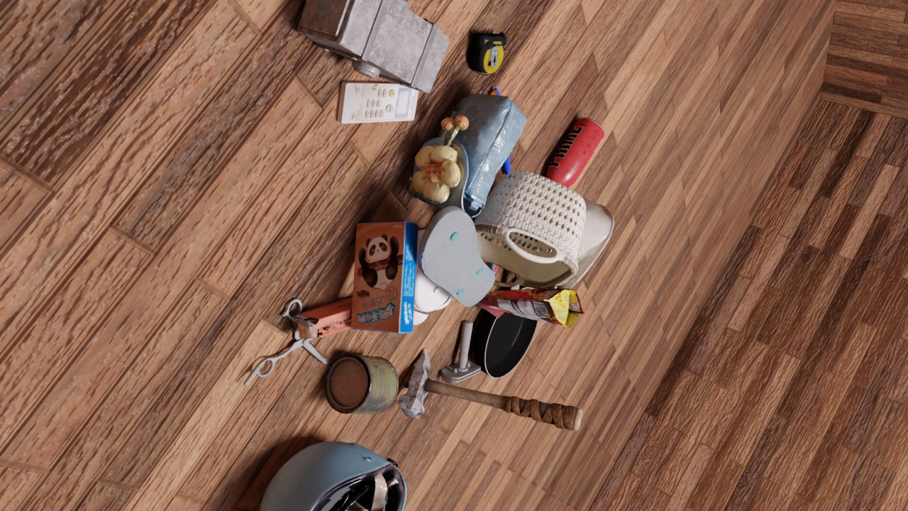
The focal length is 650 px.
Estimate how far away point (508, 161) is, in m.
1.093
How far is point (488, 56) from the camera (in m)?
0.955
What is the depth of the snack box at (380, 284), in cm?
90.2
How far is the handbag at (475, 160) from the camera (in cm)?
95.0
